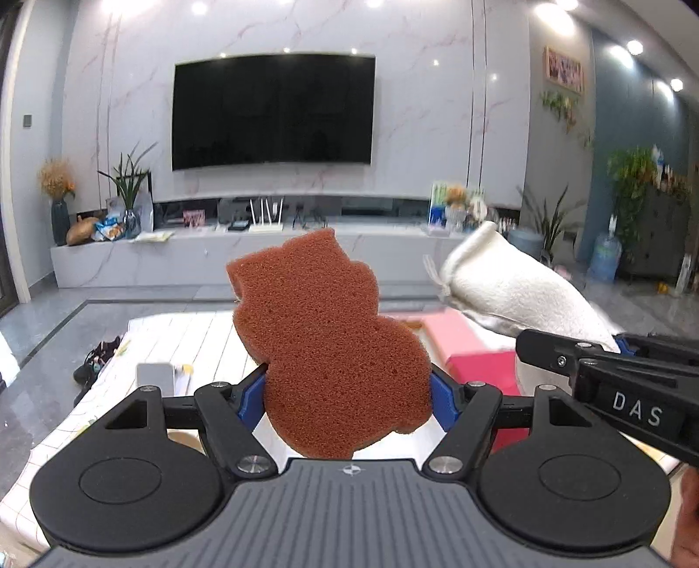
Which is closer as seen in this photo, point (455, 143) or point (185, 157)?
point (185, 157)

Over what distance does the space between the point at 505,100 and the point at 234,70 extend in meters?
1.764

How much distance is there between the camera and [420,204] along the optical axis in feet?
6.745

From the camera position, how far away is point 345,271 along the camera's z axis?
13.3 centimetres

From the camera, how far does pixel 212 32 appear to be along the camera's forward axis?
4.650 ft

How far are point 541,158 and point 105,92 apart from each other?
3.157m

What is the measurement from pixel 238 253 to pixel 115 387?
143.4cm

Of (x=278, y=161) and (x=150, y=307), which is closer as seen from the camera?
(x=150, y=307)

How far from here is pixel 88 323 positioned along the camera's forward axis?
1.314 m

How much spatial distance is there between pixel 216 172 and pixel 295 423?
203.4cm

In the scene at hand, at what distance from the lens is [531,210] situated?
2075 mm

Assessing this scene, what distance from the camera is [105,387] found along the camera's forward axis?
401 millimetres

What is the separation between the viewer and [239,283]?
128 mm

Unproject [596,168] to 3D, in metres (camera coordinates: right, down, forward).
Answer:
(2.086, -1.047, 2.046)

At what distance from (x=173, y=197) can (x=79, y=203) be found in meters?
0.842

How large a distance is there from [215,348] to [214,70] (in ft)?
5.739

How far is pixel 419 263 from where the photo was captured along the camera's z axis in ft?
6.269

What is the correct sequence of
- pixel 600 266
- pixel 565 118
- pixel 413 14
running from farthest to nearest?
pixel 600 266 → pixel 565 118 → pixel 413 14

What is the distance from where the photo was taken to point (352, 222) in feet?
6.672

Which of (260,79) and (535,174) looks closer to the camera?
(260,79)

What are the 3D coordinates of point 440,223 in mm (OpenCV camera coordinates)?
(588, -454, 2064)

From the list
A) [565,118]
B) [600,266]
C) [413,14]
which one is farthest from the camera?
[600,266]

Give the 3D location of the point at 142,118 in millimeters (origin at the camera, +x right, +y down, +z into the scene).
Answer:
(-1338, -1116, 1569)
